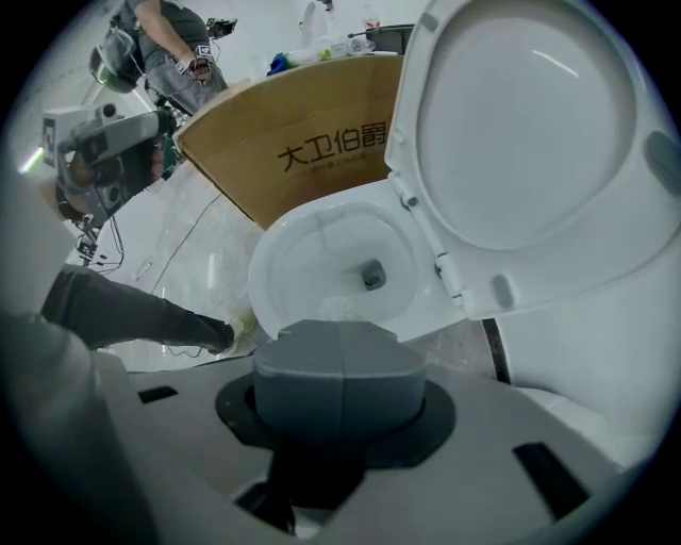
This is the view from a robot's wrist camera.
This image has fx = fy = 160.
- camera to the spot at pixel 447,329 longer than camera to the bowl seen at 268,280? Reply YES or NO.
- YES
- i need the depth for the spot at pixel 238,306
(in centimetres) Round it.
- 77 centimetres
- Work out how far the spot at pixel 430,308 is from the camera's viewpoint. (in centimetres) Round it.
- 26 centimetres
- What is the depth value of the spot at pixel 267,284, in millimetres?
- 361 millimetres
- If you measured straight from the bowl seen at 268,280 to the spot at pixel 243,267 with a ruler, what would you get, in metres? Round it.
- 0.60 metres
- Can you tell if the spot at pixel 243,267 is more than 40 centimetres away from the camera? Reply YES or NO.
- YES
